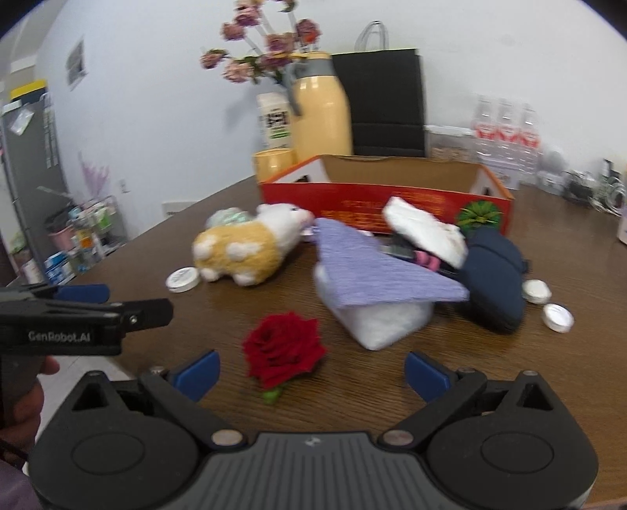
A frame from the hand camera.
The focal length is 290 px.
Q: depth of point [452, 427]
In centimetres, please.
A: 5.6 cm
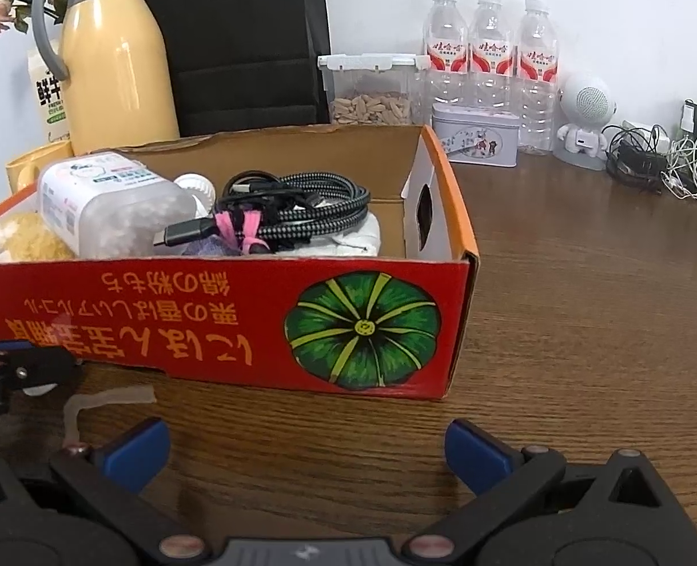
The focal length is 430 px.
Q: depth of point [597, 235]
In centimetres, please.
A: 32.9 cm
